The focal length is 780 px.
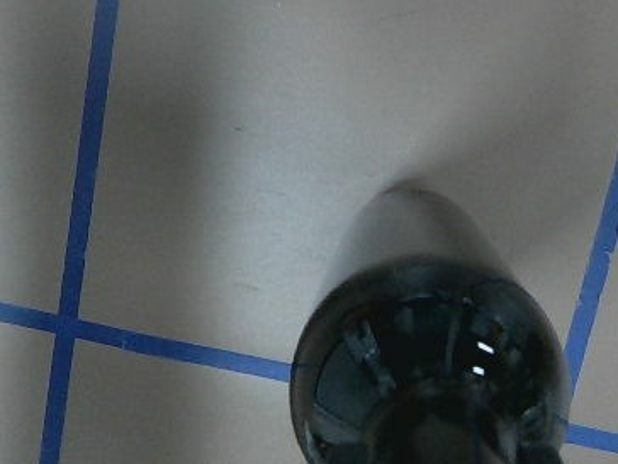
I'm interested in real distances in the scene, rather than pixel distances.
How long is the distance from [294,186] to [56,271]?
12.4 centimetres

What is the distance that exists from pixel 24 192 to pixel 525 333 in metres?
0.272

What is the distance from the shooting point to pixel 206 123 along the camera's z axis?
363 mm

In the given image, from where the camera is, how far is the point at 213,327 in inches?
15.22

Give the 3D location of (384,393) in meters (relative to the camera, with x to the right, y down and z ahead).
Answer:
(0.017, 0.037, 0.182)

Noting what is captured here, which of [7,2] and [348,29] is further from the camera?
[7,2]

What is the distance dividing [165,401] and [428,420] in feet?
0.853

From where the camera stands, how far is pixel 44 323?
1.312ft

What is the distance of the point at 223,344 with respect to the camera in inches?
15.27

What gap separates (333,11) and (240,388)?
0.608ft

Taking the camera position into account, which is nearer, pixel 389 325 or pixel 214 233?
pixel 389 325

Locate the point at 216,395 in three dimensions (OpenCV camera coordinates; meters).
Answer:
(-0.045, 0.080, 0.395)

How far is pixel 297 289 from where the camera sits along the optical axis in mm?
375

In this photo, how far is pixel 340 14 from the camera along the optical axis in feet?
1.118

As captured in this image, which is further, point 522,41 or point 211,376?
point 211,376

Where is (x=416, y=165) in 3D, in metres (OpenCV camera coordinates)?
(0.049, -0.030, 0.351)

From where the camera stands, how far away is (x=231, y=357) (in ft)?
1.274

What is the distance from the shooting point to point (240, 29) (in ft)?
1.148

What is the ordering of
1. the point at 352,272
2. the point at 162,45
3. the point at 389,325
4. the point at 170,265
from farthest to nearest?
the point at 170,265, the point at 162,45, the point at 352,272, the point at 389,325

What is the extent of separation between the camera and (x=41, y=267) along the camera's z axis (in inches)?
15.48

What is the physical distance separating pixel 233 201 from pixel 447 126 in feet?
0.343

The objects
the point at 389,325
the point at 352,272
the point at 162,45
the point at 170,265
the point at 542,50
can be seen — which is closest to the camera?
the point at 389,325

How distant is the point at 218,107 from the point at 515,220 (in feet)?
0.473
